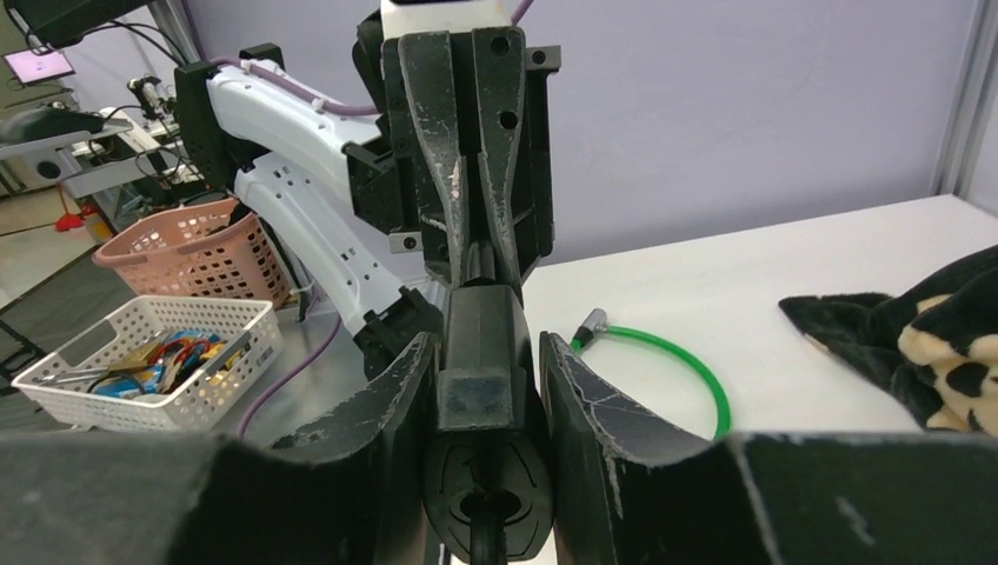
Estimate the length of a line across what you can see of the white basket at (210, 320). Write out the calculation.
Actual span ≈ 31.5 cm
Opposite edges: (37, 363), (271, 363)
Span in pixels = 271 − 37 = 234 px
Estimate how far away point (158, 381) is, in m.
0.699
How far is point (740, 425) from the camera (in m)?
0.482
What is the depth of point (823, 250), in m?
0.682
